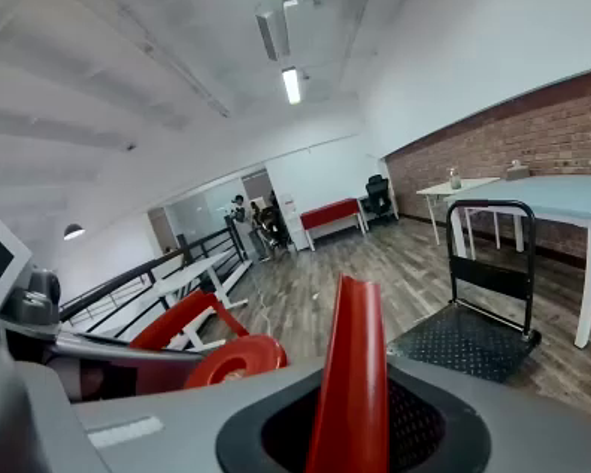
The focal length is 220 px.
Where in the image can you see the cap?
[230,361]

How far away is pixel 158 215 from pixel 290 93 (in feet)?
15.510

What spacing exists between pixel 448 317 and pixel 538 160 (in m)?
1.444

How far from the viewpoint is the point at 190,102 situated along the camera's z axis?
4081 millimetres

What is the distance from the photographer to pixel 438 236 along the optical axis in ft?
7.907

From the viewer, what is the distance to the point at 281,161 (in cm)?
493.0

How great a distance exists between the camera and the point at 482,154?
1651 millimetres

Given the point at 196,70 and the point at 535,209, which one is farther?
the point at 196,70

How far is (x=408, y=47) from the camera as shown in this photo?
2.054 metres

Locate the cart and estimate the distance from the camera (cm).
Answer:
(469,337), 81.7 cm

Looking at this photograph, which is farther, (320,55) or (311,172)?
(311,172)

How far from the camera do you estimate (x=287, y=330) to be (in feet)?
6.500

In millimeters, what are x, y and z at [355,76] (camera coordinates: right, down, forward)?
(997, -3134, 3766)

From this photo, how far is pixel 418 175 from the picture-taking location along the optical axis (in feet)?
10.631

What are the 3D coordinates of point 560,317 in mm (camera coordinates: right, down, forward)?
(1469, 474, 660)

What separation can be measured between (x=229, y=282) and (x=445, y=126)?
4.027 meters

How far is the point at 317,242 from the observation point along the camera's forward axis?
16.460 feet

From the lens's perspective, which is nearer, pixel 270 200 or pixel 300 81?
pixel 300 81

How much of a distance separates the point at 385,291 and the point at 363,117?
4.258 metres
